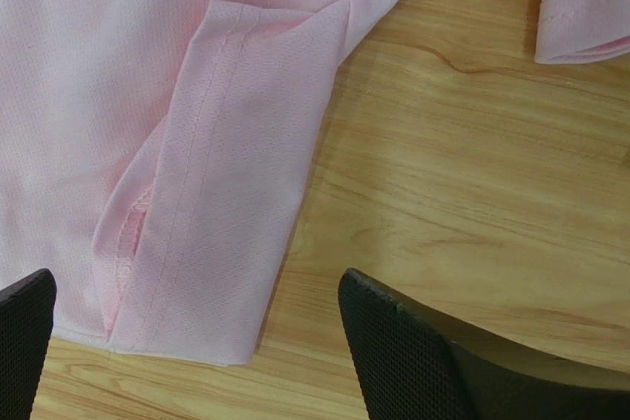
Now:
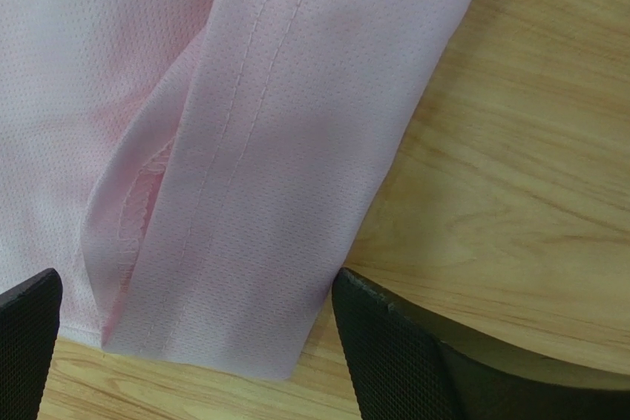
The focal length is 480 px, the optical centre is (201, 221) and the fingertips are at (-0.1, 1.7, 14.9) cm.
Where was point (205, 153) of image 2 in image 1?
[173, 194]
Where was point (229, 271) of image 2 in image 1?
[196, 277]
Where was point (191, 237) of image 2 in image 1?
[168, 254]
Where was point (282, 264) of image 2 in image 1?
[235, 272]
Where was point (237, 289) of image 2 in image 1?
[203, 290]
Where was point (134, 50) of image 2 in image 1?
[124, 128]
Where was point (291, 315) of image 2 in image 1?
[245, 312]
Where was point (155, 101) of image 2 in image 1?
[138, 161]
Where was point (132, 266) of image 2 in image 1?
[126, 278]
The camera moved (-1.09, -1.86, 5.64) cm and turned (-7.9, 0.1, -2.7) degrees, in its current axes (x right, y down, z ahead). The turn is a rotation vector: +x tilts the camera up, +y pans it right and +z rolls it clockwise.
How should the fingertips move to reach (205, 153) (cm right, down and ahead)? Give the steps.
In image 1: (173, 194)
Lens distortion: small
With the camera's turn undone = (173, 194) rotated by (7.9, -0.1, 2.7) degrees = (175, 125)
Parallax in x = 175 - 205 = -30 px
Pixels from centre = 175 - 201 = -26 px
Depth = (focal length * move right - pixels from centre * move ahead) / parallax = (480 * (-1.09) - (-26) * 5.64) / (-30) = (-523.2 - (-146.64)) / (-30) = -376.56 / (-30) = 12.6 cm
Right of the camera = (x - centre x) * depth / focal length = (205 - 201) * 12.6 / 480 = 0.1 cm
Down from the camera = (y - centre y) * depth / focal length = (153 - 221) * 12.6 / 480 = -1.8 cm
From the fingertips = (right, down, depth) - fingertips = (0.1, -1.8, 12.6) - (-0.1, 1.7, 14.9) = (0.2, -3.5, -2.3) cm
Between the fingers? no
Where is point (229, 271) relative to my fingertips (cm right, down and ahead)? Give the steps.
In image 1: (196, 277)
Lens distortion: small
With the camera's turn undone = (196, 277) rotated by (7.9, -0.1, 2.7) degrees = (194, 210)
Parallax in y = 210 - 271 = -61 px
Pixels from centre = 210 - 221 = -11 px
Depth = (focal length * move down - pixels from centre * move ahead) / parallax = (480 * (-1.86) - (-11) * 5.64) / (-61) = (-892.8 - (-62.04)) / (-61) = -830.76 / (-61) = 13.6 cm
Right of the camera = (x - centre x) * depth / focal length = (229 - 201) * 13.6 / 480 = 0.8 cm
Down from the camera = (y - centre y) * depth / focal length = (271 - 221) * 13.6 / 480 = 1.4 cm
From the fingertips = (right, down, depth) - fingertips = (0.8, 1.4, 13.6) - (-0.1, 1.7, 14.9) = (0.9, -0.3, -1.3) cm
Between the fingers? maybe
